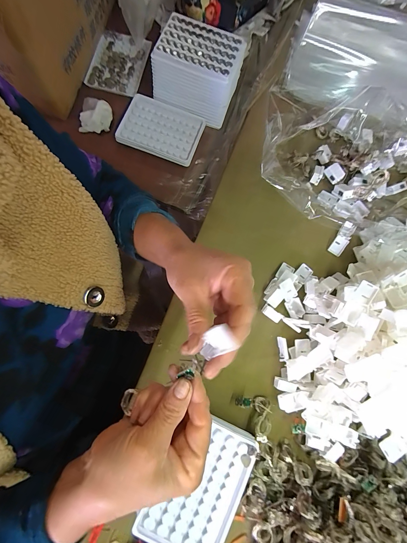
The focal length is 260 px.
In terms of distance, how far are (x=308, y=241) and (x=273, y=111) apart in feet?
0.667

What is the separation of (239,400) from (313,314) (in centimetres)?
14.9

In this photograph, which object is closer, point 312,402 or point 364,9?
point 312,402

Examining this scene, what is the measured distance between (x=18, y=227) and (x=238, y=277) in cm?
20.0

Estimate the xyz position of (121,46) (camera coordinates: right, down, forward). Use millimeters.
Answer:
(-153, -419, 480)

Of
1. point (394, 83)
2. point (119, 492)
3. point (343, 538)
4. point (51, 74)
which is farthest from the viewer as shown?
point (394, 83)

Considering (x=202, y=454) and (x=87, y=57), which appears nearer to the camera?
(x=202, y=454)

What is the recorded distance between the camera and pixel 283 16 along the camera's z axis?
1.626 ft

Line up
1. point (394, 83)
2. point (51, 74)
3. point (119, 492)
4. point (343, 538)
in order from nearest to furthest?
point (119, 492)
point (343, 538)
point (51, 74)
point (394, 83)

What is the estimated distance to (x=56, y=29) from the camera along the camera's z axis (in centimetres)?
36.0

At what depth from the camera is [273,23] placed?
492 mm

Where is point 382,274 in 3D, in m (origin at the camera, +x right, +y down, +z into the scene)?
(0.229, 0.004, 0.331)

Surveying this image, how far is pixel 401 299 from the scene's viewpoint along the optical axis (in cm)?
31.3

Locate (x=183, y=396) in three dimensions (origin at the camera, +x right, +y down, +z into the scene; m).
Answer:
(-0.016, 0.100, 0.206)

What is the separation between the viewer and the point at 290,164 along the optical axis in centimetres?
39.9

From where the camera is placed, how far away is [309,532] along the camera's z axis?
0.269 meters

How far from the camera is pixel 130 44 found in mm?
478

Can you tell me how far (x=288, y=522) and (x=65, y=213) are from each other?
1.336 ft

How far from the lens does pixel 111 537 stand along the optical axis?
293mm

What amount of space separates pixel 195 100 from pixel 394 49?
0.372 meters

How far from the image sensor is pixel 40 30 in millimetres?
339

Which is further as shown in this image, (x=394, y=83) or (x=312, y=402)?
(x=394, y=83)

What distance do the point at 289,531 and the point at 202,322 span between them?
0.268 meters
